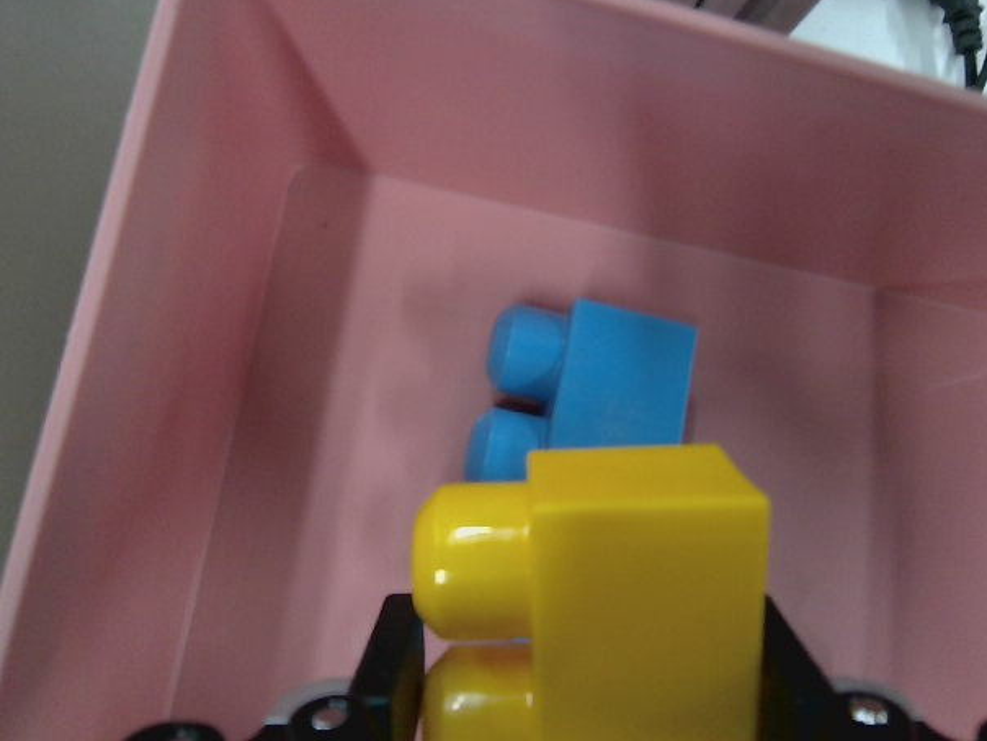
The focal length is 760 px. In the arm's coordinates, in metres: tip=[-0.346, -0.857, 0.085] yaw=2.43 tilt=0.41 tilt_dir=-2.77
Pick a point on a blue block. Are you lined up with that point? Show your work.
Blue block: pixel (615, 380)
Where the gripper would land: (586, 623)
Gap right in the picture ≈ 0.023 m
Gap up in the picture ≈ 0.062 m
Picture right, in the arm's axes = (cos(yaw), sin(yaw)) = (cos(2.43), sin(2.43)) = (-0.757, 0.653)
Picture up, in the arm's axes = (-sin(yaw), cos(yaw)) = (-0.653, -0.757)
Move = gap right × picture right + gap up × picture up = 0.023 × (-0.757, 0.653) + 0.062 × (-0.653, -0.757) = (-0.058, -0.032) m
Goal = tip + move = (-0.346, -0.857) + (-0.058, -0.032) = (-0.404, -0.889) m
Length of the move = √((-0.058)² + (-0.032)²) = 0.066 m
Lined up (within 0.02 m)? 0.066 ≥ 0.02, so no
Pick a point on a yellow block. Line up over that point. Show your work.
Yellow block: pixel (595, 586)
Where the gripper would land: (586, 623)
Gap right in the picture ≈ -0.008 m
Gap up in the picture ≈ 0.010 m
Picture right, in the arm's axes = (cos(yaw), sin(yaw)) = (cos(2.43), sin(2.43)) = (-0.757, 0.653)
Picture up, in the arm's axes = (-sin(yaw), cos(yaw)) = (-0.653, -0.757)
Move = gap right × picture right + gap up × picture up = -0.008 × (-0.757, 0.653) + 0.010 × (-0.653, -0.757) = (0.000, -0.013) m
Goal = tip + move = (-0.346, -0.857) + (0.000, -0.013) = (-0.346, -0.870) m
Length of the move = √(0.000² + (-0.013)²) = 0.013 m
Lined up to begin with (within 0.02 m)? 0.013 < 0.02, so yes
